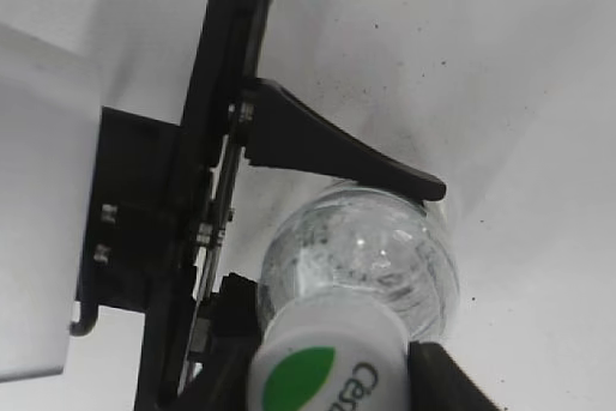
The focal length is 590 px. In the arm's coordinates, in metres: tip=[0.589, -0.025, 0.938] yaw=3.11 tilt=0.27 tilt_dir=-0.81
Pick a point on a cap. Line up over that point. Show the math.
Cap: pixel (327, 404)
Where the gripper would land: (330, 388)
Gap right in the picture ≈ 0.003 m
Gap up in the picture ≈ 0.004 m
Picture right, in the arm's axes = (cos(yaw), sin(yaw)) = (cos(3.11), sin(3.11)) = (-1.000, 0.032)
Picture up, in the arm's axes = (-sin(yaw), cos(yaw)) = (-0.032, -1.000)
Move = gap right × picture right + gap up × picture up = 0.003 × (-1.000, 0.032) + 0.004 × (-0.032, -1.000) = (-0.003, -0.004) m
Goal = tip + move = (0.589, -0.025) + (-0.003, -0.004) = (0.586, -0.029) m
Length of the move = √((-0.003)² + (-0.004)²) = 0.005 m
Already lined up (within 0.02 m)? 0.005 < 0.02, so yes
